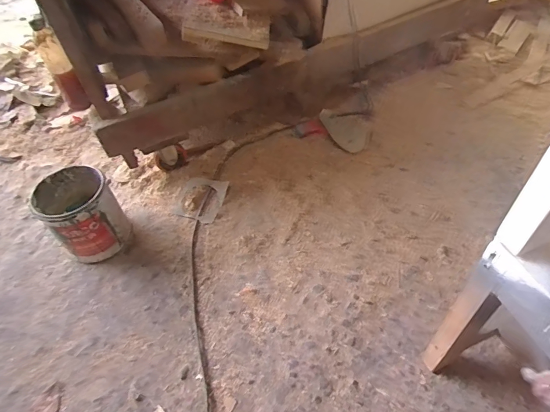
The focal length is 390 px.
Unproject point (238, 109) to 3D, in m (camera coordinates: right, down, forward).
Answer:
(-0.115, -0.308, 1.242)

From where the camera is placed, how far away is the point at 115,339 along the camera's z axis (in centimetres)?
94.7

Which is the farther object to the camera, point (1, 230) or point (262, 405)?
point (1, 230)

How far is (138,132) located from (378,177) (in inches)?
27.68

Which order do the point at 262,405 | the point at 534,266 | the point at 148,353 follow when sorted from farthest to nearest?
1. the point at 148,353
2. the point at 262,405
3. the point at 534,266

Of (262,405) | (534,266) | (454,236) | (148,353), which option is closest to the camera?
(534,266)

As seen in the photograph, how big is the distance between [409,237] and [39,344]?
38.41 inches

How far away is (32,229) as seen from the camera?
119.0 centimetres

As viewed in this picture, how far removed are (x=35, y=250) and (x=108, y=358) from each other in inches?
17.70

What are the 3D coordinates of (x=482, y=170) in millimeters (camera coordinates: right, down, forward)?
(553, -94, 1030)

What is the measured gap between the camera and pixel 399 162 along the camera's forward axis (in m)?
1.21

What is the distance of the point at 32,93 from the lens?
1699 millimetres

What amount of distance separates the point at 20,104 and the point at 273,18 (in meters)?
1.18

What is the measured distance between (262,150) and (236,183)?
142 mm

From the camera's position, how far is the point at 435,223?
1043 mm

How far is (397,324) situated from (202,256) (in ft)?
1.71

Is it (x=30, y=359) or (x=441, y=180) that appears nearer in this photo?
(x=30, y=359)

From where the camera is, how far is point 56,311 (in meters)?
1.01

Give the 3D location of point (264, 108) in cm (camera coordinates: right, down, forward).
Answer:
(-3.5, -33.1, 131.3)

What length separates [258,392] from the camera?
0.82 meters

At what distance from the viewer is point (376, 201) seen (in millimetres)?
1107

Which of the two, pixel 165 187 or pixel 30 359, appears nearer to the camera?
pixel 30 359

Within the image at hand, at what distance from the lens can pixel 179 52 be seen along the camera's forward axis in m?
1.06
